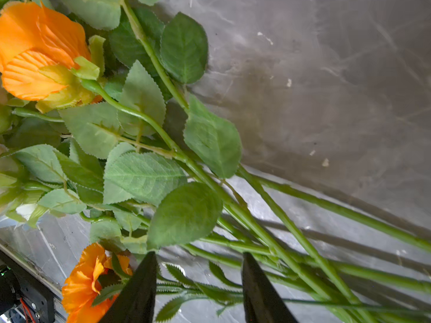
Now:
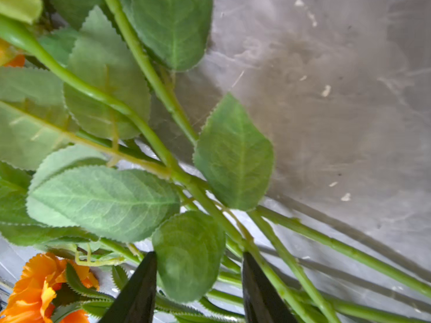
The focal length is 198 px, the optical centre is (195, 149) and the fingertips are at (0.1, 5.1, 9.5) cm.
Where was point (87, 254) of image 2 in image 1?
[129, 235]
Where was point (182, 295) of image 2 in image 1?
[186, 237]
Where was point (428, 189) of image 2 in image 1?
[390, 145]
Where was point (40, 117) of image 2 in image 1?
[107, 129]
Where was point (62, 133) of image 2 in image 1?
[116, 136]
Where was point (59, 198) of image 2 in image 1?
[118, 177]
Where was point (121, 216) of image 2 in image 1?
[151, 186]
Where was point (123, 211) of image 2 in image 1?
[151, 183]
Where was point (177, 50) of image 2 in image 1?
[186, 72]
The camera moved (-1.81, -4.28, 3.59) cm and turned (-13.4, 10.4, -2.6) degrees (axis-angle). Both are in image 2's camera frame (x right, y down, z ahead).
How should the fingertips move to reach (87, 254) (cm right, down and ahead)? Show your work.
Same point in image 1: (129, 235)
Lens distortion: small
With the camera's turn undone = (129, 235) rotated by (13.4, -10.4, 2.6) degrees = (89, 185)
Shift in y = 185 - 254 = -69 px
Pixels from centre = 185 - 149 = 36 px
Depth = (focal length * move down - pixels from centre * move ahead) / shift = (198 * (-4.28) - 36 * 3.59) / (-69) = (-847.44 - 129.24) / (-69) = -976.68 / (-69) = 14.2 cm
Right of the camera: about -7.8 cm
Down from the camera: about 7.0 cm
Offset = (right, down, depth) - fingertips = (-7.8, 7.0, 14.2) - (0.1, 5.1, 9.5) = (-7.9, 1.9, 4.7) cm
Is that point where the fingertips would close? no
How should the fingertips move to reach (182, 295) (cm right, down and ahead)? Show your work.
Same point in image 1: (186, 237)
Lens distortion: small
With the camera's turn undone = (186, 237) rotated by (13.4, -10.4, 2.6) degrees = (148, 186)
Shift in y = 186 - 295 = -109 px
Pixels from centre = 186 - 149 = 37 px
Depth = (focal length * move down - pixels from centre * move ahead) / shift = (198 * (-4.28) - 37 * 3.59) / (-109) = (-847.44 - 132.83) / (-109) = -980.27 / (-109) = 9.0 cm
Right of the camera: about -0.6 cm
Down from the camera: about 6.2 cm
Offset = (right, down, depth) - fingertips = (-0.6, 6.2, 9.0) - (0.1, 5.1, 9.5) = (-0.7, 1.1, -0.5) cm
Is that point where the fingertips would close? yes
